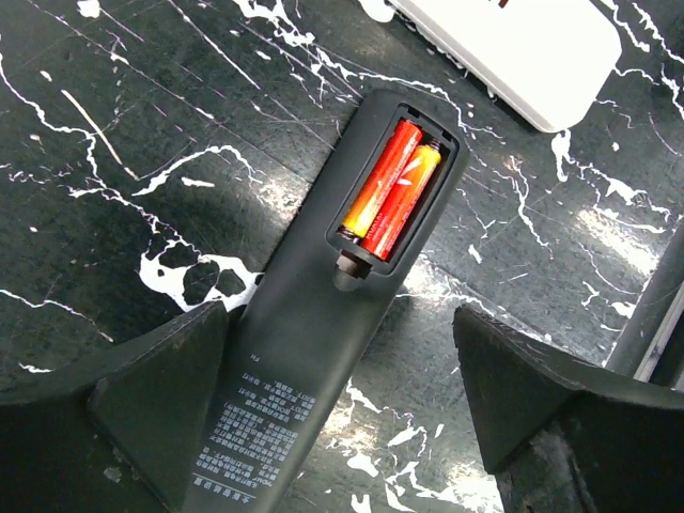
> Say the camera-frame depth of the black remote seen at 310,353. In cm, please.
14.4 centimeters
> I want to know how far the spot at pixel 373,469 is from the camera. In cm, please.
17.3 centimeters
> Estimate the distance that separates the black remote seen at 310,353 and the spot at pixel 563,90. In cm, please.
14.2 centimeters
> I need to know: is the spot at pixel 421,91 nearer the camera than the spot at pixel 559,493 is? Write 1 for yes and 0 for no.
0
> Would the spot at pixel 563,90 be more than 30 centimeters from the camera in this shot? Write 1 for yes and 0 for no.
0
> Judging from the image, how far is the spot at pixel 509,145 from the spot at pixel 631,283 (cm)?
9.3 centimeters
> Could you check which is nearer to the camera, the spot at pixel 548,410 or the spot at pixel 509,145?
the spot at pixel 548,410
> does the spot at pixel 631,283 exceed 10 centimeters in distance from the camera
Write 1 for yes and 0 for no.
1
